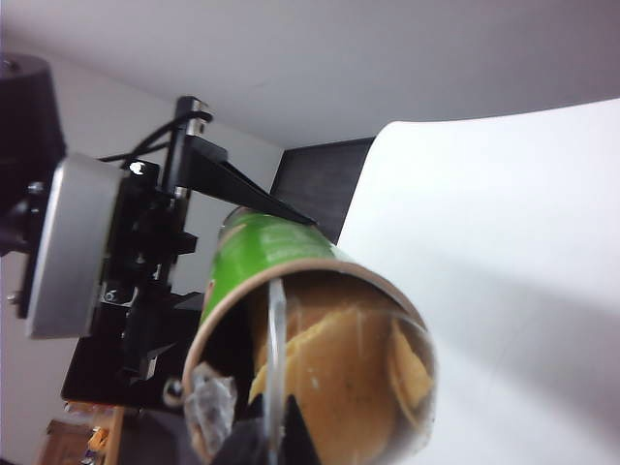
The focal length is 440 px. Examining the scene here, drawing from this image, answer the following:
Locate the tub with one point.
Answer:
(263, 252)

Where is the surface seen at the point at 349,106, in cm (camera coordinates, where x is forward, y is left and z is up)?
(183.4, -14.0, 52.0)

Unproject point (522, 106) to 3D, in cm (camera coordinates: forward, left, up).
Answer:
(125.7, -58.8, 35.5)

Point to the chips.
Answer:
[339, 368]

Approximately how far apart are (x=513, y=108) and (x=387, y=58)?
395mm

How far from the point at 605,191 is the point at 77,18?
2076 millimetres

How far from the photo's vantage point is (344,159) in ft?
8.499

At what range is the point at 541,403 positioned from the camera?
0.285 meters

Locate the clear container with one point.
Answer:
[276,339]

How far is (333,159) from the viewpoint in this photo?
2743 millimetres

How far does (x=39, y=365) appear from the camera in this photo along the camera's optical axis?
8.234 ft

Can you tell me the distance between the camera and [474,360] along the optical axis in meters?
0.346

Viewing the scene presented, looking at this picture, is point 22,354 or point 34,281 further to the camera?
point 22,354

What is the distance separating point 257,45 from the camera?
1472 mm

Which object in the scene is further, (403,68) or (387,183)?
(403,68)

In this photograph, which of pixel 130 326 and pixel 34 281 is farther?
pixel 130 326

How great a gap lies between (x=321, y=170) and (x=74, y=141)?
1503mm

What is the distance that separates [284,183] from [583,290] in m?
3.360

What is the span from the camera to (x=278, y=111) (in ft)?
7.603

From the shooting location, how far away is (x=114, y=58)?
225.5 centimetres
